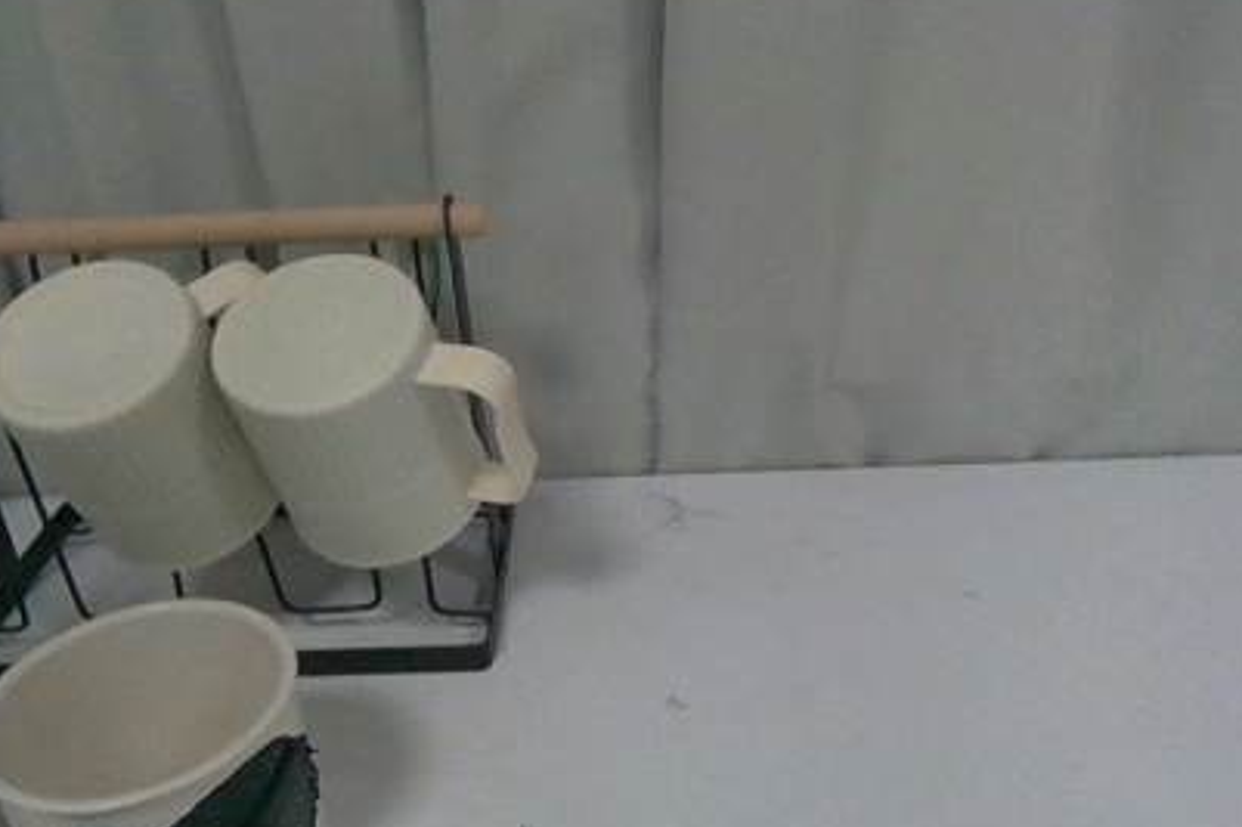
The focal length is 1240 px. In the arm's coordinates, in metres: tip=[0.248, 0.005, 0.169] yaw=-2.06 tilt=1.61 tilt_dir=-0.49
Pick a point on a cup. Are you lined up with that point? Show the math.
Cup: at (125, 720)
Going straight down, the gripper lands: below the image
Gap right in the image ~ -0.199 m
Gap up in the image ~ 0.252 m
Image right, in the arm's axes = (cos(yaw), sin(yaw)) = (cos(-2.06), sin(-2.06)) = (-0.470, -0.883)
Image up, in the arm's axes = (-sin(yaw), cos(yaw)) = (0.883, -0.470)
Move = gap right * image right + gap up * image up = -0.199 * (-0.470, -0.883) + 0.252 * (0.883, -0.470) = (0.316, 0.057) m
Goal = tip + move = (0.248, 0.005) + (0.316, 0.057) = (0.564, 0.062) m
Length of the move = sqrt(0.316**2 + 0.057**2) = 0.321 m
Lined up (within 0.02 m)? 0.321 >= 0.02, so no
